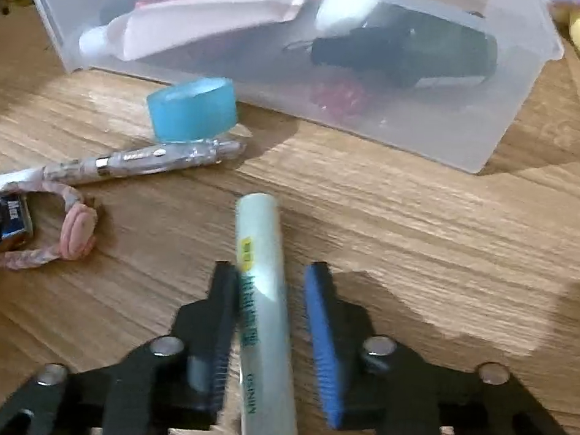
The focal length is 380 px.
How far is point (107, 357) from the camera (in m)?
0.115
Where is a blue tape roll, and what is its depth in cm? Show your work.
Location: (194, 110)
Opposite edges: (150, 120), (235, 101)
Apparent size = √((235 − 150)² + (120 − 101)²) = 87 px
True size ≈ 3.7 cm
Distance from the camera = focal length × true size / apparent size = 380 × 3.7 / 87 = 16.2 cm
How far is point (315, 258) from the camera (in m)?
0.136
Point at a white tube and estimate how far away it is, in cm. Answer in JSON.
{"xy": [265, 384], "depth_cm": 9.3}
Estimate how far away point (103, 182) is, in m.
0.163
